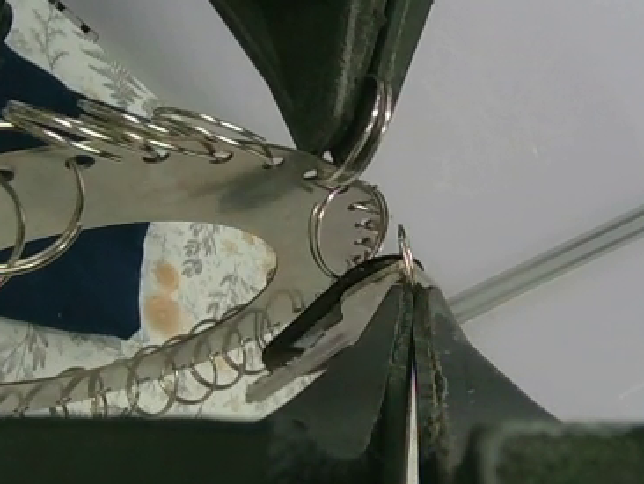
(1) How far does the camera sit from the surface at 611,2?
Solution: 71.4 centimeters
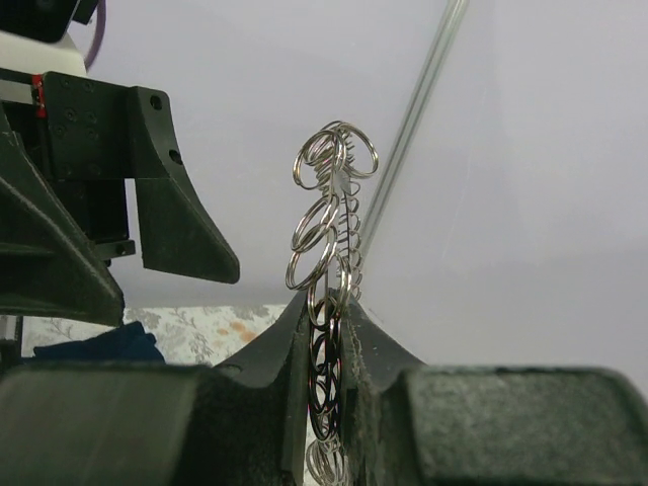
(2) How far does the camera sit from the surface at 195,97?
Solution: 69.5 centimeters
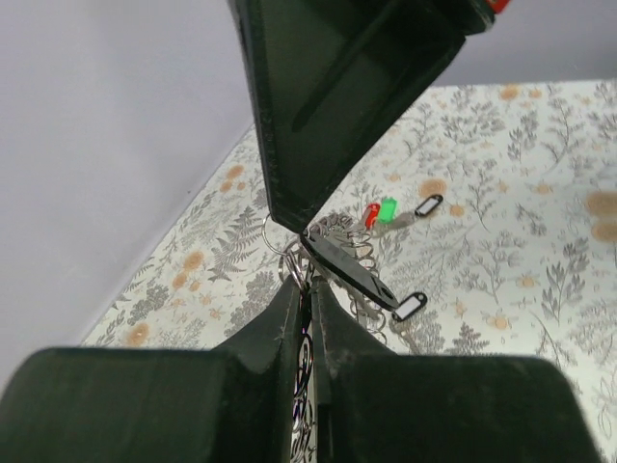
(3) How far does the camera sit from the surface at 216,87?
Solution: 79.1 centimeters
